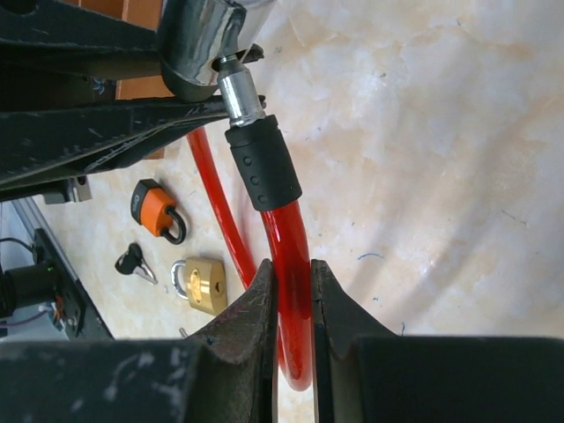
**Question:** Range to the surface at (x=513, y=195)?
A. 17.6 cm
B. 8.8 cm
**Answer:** A.

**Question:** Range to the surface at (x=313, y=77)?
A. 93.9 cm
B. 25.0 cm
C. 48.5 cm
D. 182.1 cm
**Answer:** B.

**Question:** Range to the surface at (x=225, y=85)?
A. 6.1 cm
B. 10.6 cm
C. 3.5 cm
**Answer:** B.

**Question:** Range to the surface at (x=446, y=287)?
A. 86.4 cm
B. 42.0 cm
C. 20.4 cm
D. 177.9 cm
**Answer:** C.

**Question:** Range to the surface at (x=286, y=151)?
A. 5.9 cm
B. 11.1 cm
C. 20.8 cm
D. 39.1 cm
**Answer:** B.

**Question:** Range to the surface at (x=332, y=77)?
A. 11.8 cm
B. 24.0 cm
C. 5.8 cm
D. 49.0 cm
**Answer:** B.

